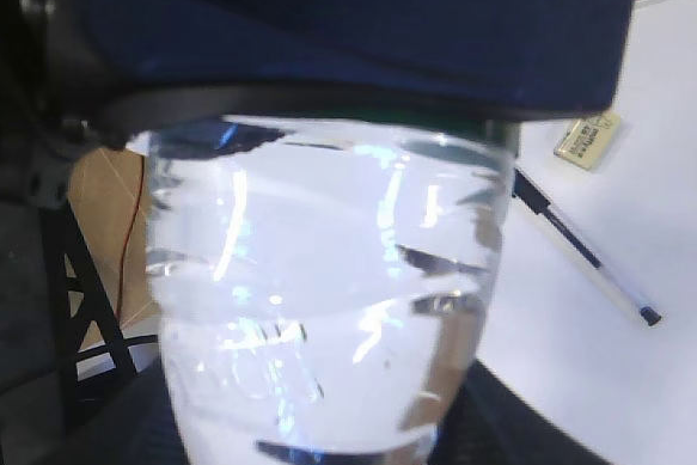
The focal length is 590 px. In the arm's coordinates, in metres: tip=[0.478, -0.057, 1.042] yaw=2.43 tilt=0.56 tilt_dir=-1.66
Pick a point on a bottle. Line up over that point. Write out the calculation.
Bottle: at (323, 252)
Going straight down, the gripper lands at: (310, 355)
Offset right in the image ~ 0.016 m
Offset up in the image ~ 0.022 m
Image right, in the arm's axes = (cos(yaw), sin(yaw)) = (cos(2.43), sin(2.43)) = (-0.757, 0.653)
Image up, in the arm's axes = (-sin(yaw), cos(yaw)) = (-0.653, -0.757)
Move = offset right * image right + offset up * image up = 0.016 * (-0.757, 0.653) + 0.022 * (-0.653, -0.757) = (-0.026, -0.006) m
New position = tip + move = (0.478, -0.057) + (-0.026, -0.006) = (0.452, -0.063) m
Length of the move = sqrt((-0.026)**2 + (-0.006)**2) = 0.027 m
Lined up before the move (within 0.02 m)? 0.027 >= 0.02, so no
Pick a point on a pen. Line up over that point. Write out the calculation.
Pen: at (527, 193)
Going straight down, the gripper lands at: (310, 355)
Offset right in the image ~ 0.049 m
Offset up in the image ~ 0.050 m
Image right, in the arm's axes = (cos(yaw), sin(yaw)) = (cos(2.43), sin(2.43)) = (-0.757, 0.653)
Image up, in the arm's axes = (-sin(yaw), cos(yaw)) = (-0.653, -0.757)
Move = offset right * image right + offset up * image up = 0.049 * (-0.757, 0.653) + 0.050 * (-0.653, -0.757) = (-0.070, -0.006) m
New position = tip + move = (0.478, -0.057) + (-0.070, -0.006) = (0.408, -0.063) m
Length of the move = sqrt((-0.070)**2 + (-0.006)**2) = 0.070 m
Lined up before the move (within 0.02 m)? 0.070 >= 0.02, so no
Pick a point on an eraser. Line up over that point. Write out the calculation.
Eraser: at (584, 145)
Going straight down, the gripper lands at: (310, 355)
Offset right in the image ~ 0.079 m
Offset up in the image ~ 0.076 m
Image right, in the arm's axes = (cos(yaw), sin(yaw)) = (cos(2.43), sin(2.43)) = (-0.757, 0.653)
Image up, in the arm's axes = (-sin(yaw), cos(yaw)) = (-0.653, -0.757)
Move = offset right * image right + offset up * image up = 0.079 * (-0.757, 0.653) + 0.076 * (-0.653, -0.757) = (-0.109, -0.006) m
New position = tip + move = (0.478, -0.057) + (-0.109, -0.006) = (0.369, -0.063) m
Length of the move = sqrt((-0.109)**2 + (-0.006)**2) = 0.109 m
Lined up before the move (within 0.02 m)? 0.109 >= 0.02, so no
